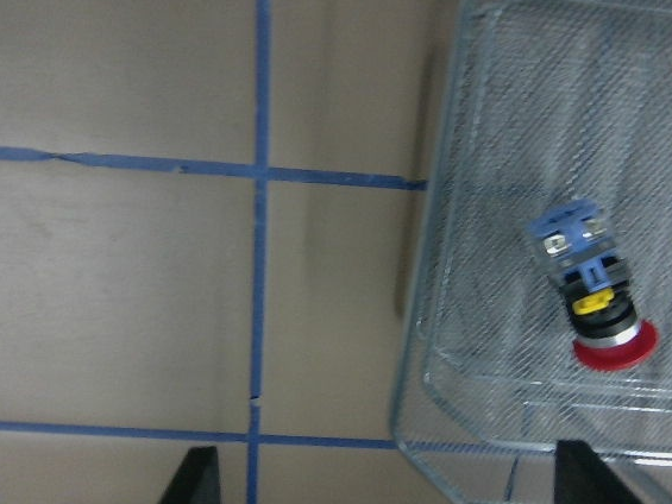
- Please tell me the depth of the point at (118,128) as seen from the camera.
[A] 100cm [B] 40cm [C] 157cm [D] 63cm
- [B] 40cm
- Please report the distance between the lens and the point at (349,372).
[A] 30cm [B] 47cm
- [B] 47cm
- nearer the camera? the point at (272,101) or the point at (48,404)
[A] the point at (48,404) [B] the point at (272,101)
- [B] the point at (272,101)
